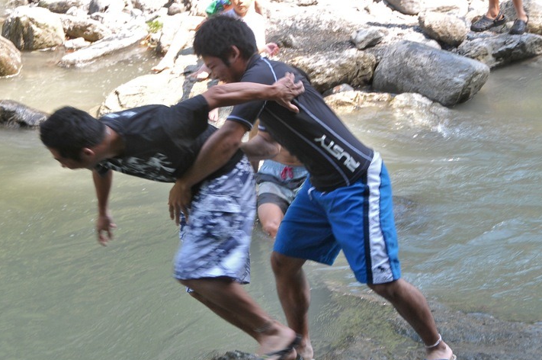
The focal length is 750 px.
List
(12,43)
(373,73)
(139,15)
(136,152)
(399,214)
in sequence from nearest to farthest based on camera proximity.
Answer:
(136,152) < (399,214) < (373,73) < (12,43) < (139,15)

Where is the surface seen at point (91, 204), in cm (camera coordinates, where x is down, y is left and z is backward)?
(20, 144, -599)

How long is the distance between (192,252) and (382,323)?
1.30 meters

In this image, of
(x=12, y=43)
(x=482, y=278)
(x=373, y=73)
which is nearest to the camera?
(x=482, y=278)

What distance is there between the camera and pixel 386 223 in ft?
9.61

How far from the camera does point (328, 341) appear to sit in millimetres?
3834

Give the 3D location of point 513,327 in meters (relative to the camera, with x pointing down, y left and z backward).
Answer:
(0.69, -1.13, -3.52)

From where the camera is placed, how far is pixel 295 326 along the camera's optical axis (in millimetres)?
3364

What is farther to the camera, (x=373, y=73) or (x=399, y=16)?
(x=399, y=16)

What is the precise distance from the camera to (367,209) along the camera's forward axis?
2.92m

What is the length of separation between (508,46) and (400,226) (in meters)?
4.45

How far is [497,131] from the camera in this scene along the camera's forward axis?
697 cm

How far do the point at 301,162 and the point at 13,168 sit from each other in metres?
4.49

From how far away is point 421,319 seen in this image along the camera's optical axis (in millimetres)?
2968

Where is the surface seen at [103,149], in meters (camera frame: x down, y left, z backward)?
(-0.11, 0.63, -2.83)

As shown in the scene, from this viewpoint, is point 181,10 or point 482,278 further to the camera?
point 181,10

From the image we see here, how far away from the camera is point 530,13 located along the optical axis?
31.0ft

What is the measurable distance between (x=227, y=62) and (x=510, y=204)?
124 inches

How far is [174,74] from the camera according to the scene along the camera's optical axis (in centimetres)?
853

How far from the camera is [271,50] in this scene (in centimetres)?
437

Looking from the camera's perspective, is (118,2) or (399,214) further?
(118,2)

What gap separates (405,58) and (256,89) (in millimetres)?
5454

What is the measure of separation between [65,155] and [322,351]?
1.65 metres
